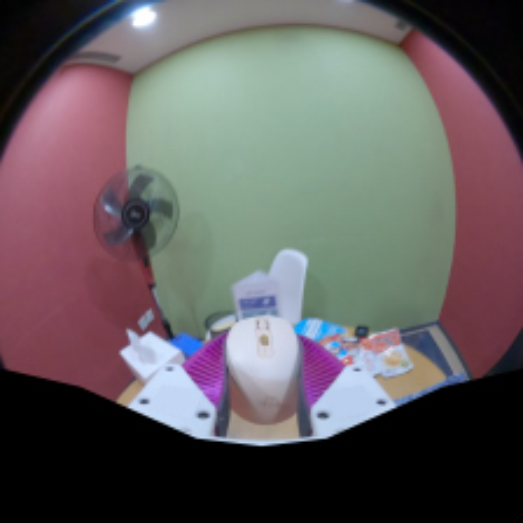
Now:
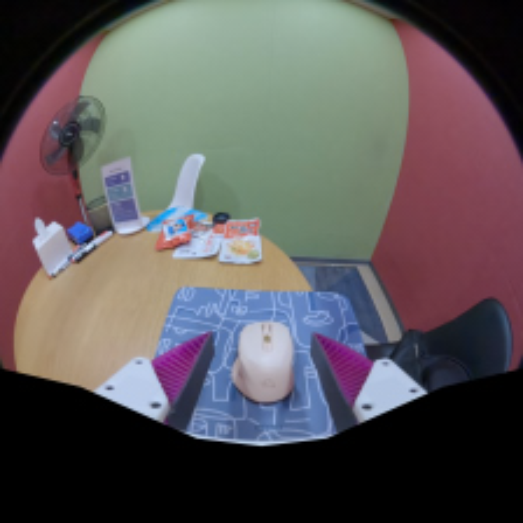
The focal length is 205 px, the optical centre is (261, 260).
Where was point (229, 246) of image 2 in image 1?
[384, 360]
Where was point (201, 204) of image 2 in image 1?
hidden
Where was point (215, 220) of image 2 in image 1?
[358, 335]
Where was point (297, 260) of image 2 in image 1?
hidden
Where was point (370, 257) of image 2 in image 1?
[437, 318]
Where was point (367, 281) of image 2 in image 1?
[438, 341]
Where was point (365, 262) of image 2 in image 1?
[434, 323]
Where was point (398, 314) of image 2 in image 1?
[464, 361]
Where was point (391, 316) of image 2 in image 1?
[459, 365]
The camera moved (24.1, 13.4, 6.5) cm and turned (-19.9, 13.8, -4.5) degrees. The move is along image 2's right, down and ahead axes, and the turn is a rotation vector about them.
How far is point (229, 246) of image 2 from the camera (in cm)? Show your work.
In image 1: (384, 360)
Lens distortion: too large to triangulate
Depth by eye ≈ 42.9 cm
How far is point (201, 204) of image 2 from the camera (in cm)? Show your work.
In image 1: hidden, so can't triangulate
Depth by eye ≈ 127.4 cm
